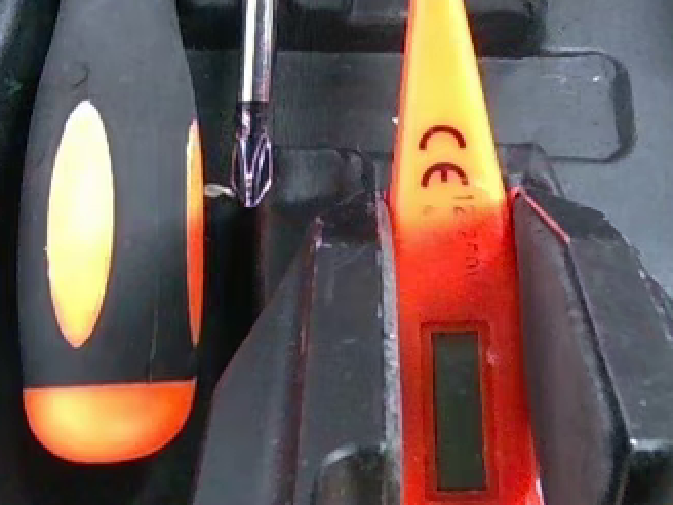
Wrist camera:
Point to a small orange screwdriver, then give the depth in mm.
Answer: (452, 278), 91 millimetres
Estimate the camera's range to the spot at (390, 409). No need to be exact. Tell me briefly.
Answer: Estimated at 63 millimetres.
